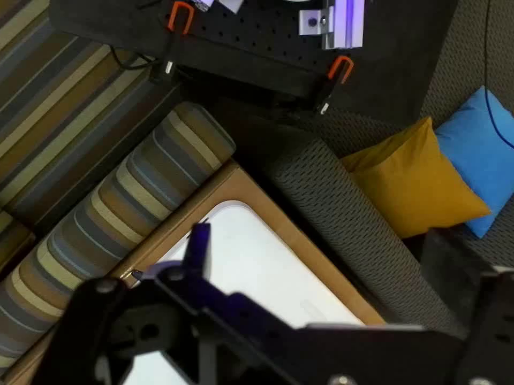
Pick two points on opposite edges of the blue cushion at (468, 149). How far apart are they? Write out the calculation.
Physical size ≈ 23.9 cm
Endpoints: (443, 123), (512, 194)
Size in the image = √((512 − 443)² + (194 − 123)²) = 99 px
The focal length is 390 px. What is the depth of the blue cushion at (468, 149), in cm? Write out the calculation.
Distance = focal length × physical size ÷ size in the image = 390 × 23.9 ÷ 99 = 94.2 cm
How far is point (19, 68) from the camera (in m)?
0.787
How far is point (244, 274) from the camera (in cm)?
74.6
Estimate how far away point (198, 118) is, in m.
0.714
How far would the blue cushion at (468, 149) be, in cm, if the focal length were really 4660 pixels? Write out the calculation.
Distance = focal length × physical size ÷ size in the image = 4660 × 23.9 ÷ 99 = 1125.0 cm
